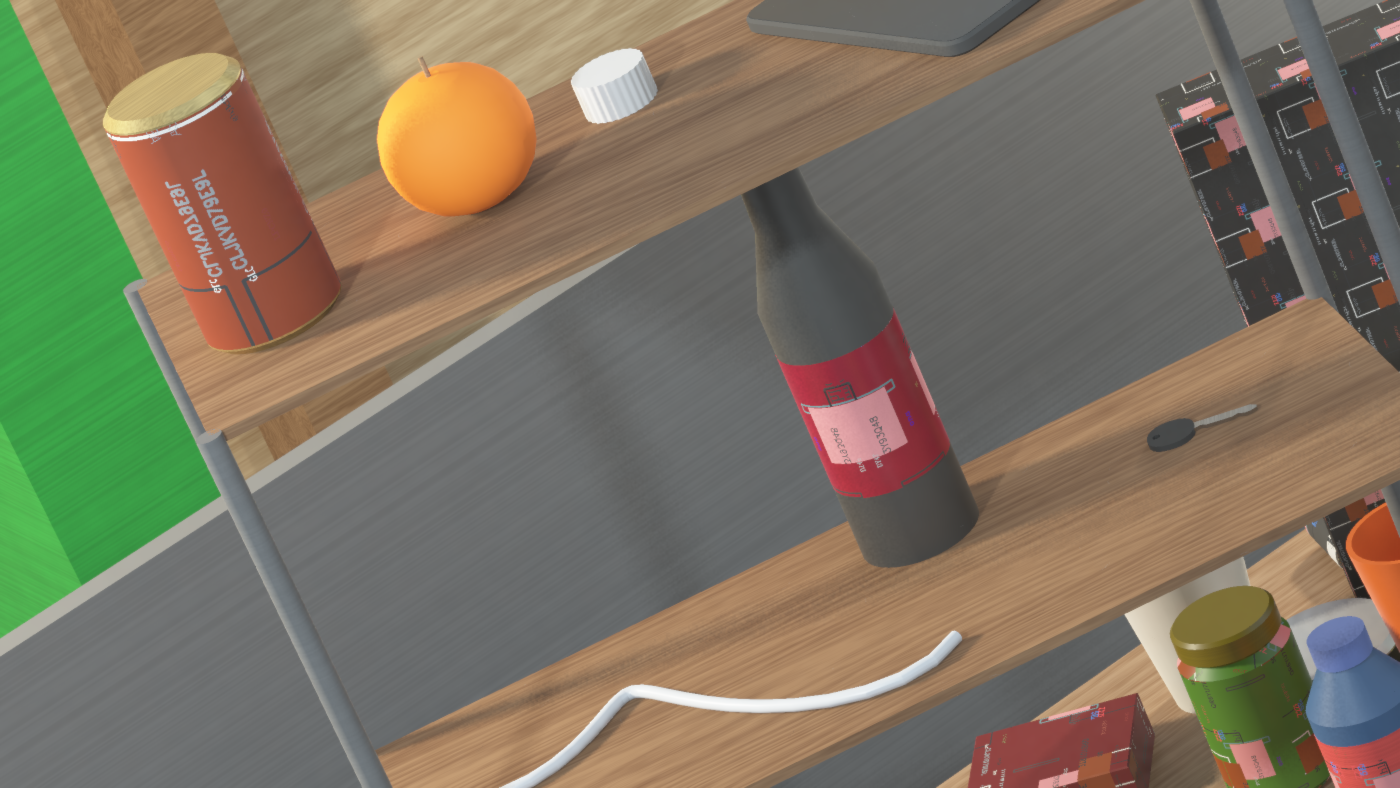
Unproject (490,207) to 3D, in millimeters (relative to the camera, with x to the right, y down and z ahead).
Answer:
(-95, -84, 2791)

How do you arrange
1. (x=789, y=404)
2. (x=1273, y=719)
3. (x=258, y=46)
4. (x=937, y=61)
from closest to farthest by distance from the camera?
(x=937, y=61) → (x=1273, y=719) → (x=789, y=404) → (x=258, y=46)

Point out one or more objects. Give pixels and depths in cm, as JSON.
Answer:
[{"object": "bottle", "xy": [855, 380], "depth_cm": 290.0}, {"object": "key", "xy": [1187, 429], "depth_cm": 294.8}]

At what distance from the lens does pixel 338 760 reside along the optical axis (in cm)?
347.0

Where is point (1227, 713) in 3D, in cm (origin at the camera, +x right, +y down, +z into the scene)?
(26.8, 16.2, 314.5)

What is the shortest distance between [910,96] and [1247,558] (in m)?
1.097

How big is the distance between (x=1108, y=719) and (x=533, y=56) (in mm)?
2602

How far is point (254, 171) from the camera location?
272.3cm

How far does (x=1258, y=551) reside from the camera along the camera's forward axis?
3.771m

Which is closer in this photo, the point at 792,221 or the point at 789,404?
the point at 792,221

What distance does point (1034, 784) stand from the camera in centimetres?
323.1

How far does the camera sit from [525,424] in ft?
11.454

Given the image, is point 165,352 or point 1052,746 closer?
point 165,352

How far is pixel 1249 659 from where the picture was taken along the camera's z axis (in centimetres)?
313.4

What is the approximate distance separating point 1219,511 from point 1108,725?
1.327ft

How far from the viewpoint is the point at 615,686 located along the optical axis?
9.681ft

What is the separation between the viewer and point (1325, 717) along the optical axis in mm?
3044

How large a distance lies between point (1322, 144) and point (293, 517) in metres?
0.629
